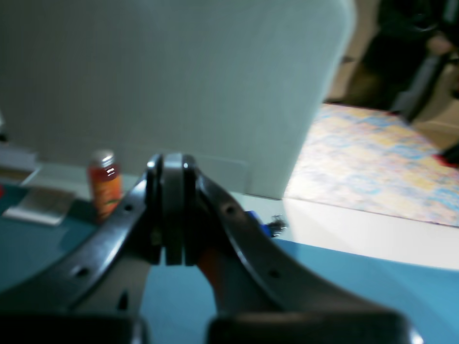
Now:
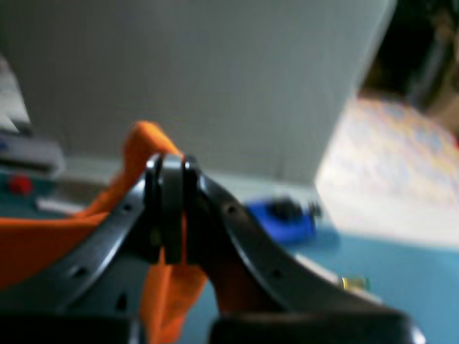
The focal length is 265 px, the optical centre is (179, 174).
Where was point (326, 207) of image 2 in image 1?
[291, 221]
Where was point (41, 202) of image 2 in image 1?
[9, 210]
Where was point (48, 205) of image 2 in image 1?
[16, 213]
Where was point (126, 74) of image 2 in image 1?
[94, 86]
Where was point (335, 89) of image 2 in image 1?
[297, 108]
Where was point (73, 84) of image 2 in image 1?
[43, 94]
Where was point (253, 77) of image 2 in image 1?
[217, 94]
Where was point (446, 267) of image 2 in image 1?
[400, 286]
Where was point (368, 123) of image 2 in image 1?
[350, 132]
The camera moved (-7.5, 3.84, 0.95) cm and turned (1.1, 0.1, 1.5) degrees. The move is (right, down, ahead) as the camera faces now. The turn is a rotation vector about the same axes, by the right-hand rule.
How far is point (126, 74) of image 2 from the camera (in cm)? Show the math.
Same point in image 1: (94, 86)
Lens distortion: small
Corrected for the turn = (94, 86) rotated by (-1.1, -0.1, -1.5) degrees = (92, 94)
Shift in x = 92 - 126 = -34 px
Pixels from centre = 92 - 179 = -87 px
Depth = (focal length × move right - pixels from centre × move ahead) / shift = (265 × (-7.5) - (-87) × 0.95) / (-34) = (-1987.5 - (-82.65)) / (-34) = -1904.85 / (-34) = 56.0 cm
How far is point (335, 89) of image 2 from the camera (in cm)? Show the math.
Same point in image 1: (297, 108)
Lens distortion: small
Corrected for the turn = (297, 108) rotated by (-1.1, -0.1, -1.5) degrees = (294, 110)
Shift in x = 294 - 335 = -41 px
Pixels from centre = 294 - 179 = 115 px
Depth = (focal length × move right - pixels from centre × move ahead) / shift = (265 × (-7.5) - 115 × 0.95) / (-41) = (-1987.5 - 109.25) / (-41) = -2096.75 / (-41) = 51.1 cm
